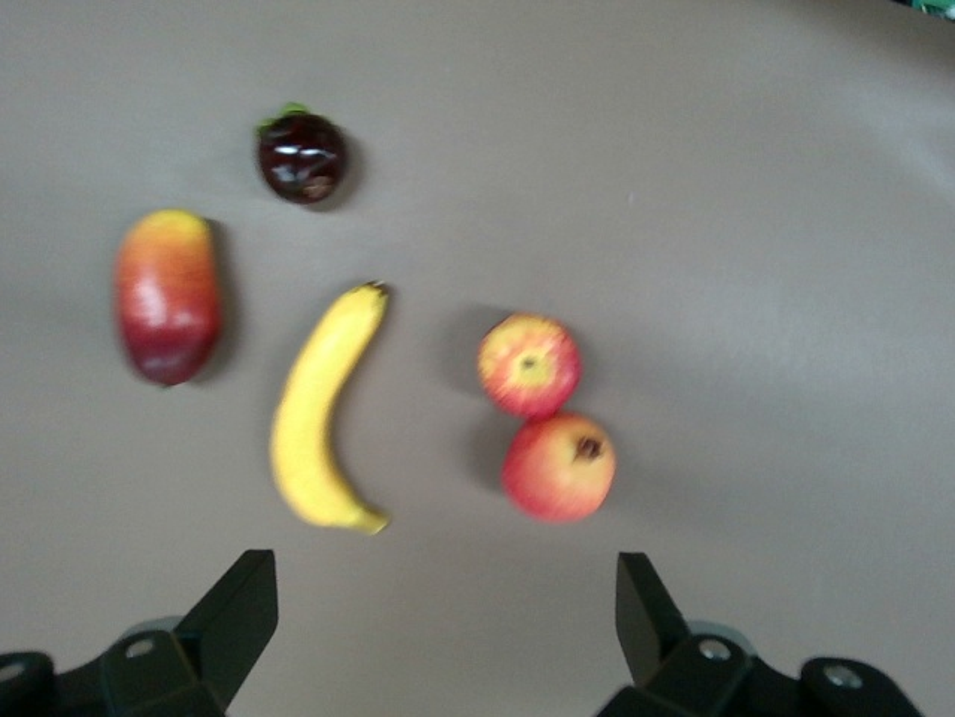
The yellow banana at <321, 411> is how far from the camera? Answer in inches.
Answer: Roughly 16 inches from the viewpoint.
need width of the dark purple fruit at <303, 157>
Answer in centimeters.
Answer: About 6 centimeters.
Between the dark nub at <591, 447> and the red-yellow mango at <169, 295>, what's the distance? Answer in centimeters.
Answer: I get 30 centimeters.
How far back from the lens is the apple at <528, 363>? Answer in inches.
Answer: That's 15 inches.
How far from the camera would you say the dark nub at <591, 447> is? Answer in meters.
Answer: The depth is 0.38 meters.
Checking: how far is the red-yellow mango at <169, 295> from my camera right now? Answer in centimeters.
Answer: Its depth is about 38 centimeters.
